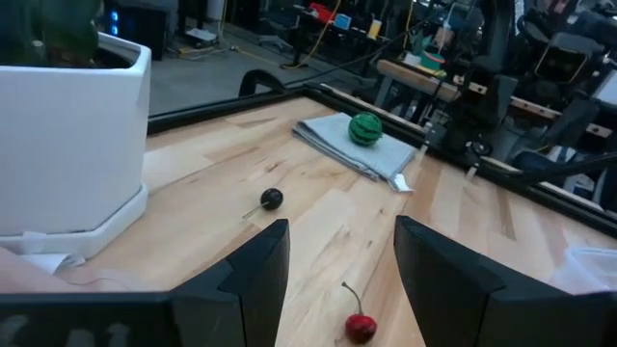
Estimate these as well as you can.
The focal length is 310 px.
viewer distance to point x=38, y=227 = 20.2 cm
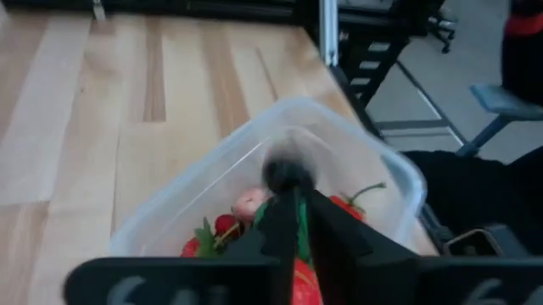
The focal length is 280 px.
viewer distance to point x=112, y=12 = 39.3 cm
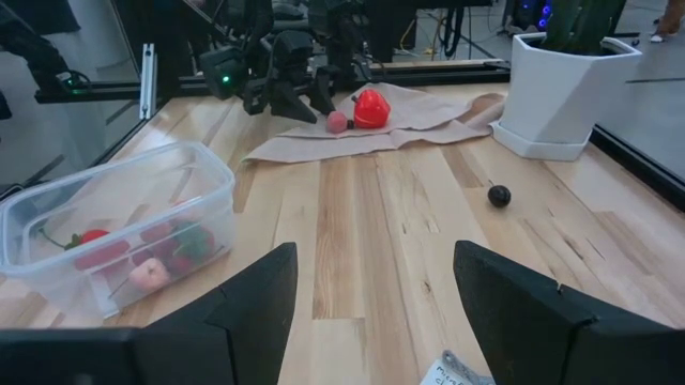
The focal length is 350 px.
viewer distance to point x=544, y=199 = 41.1 cm
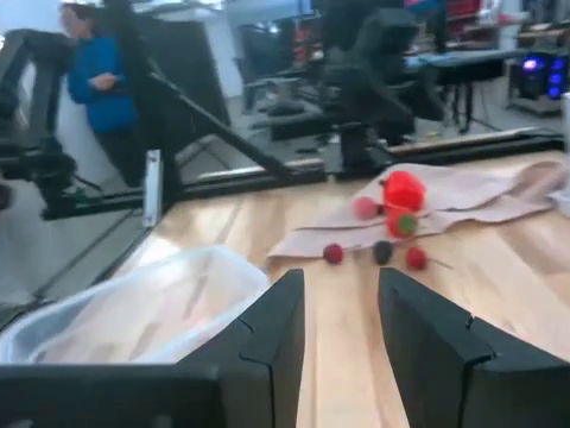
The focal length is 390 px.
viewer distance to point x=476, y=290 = 36.3 cm
